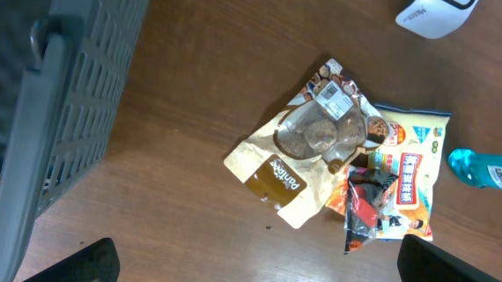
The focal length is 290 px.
[INFO] claw tip to the snack packet at [288, 162] distance (metres): 0.325
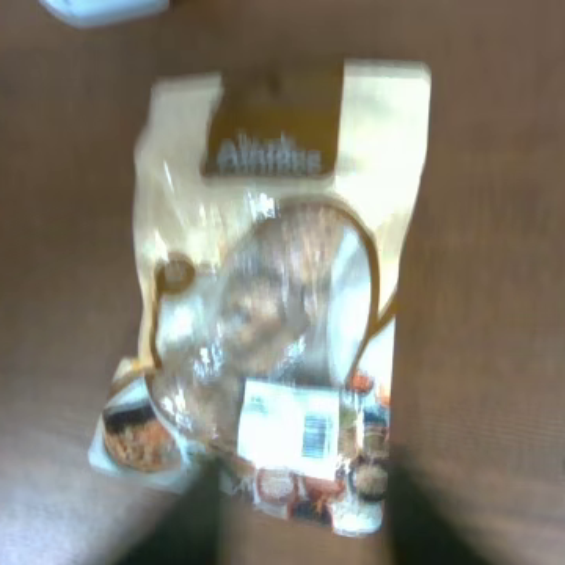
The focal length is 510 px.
[INFO] claw tip to the packet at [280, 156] distance (metres): 0.198
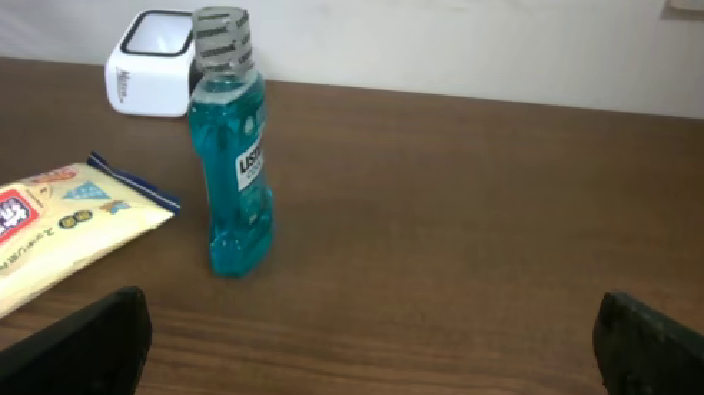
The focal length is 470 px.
[INFO] claw tip to the snack packet at [13, 236] distance (metres): 0.301
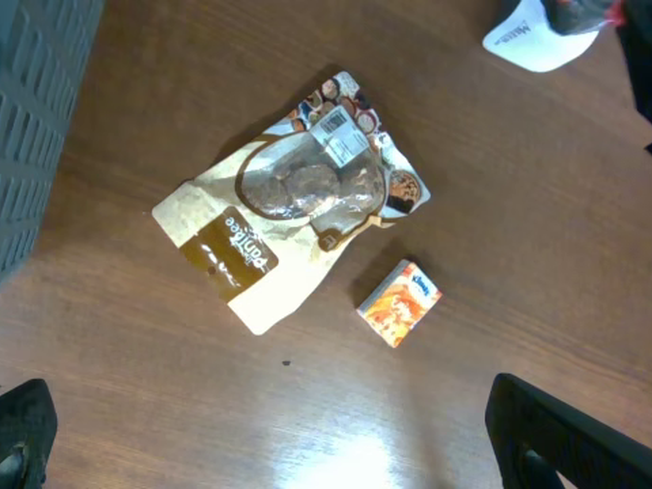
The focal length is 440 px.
[INFO] claw tip to the packet at [262, 222] distance (metres): 0.318
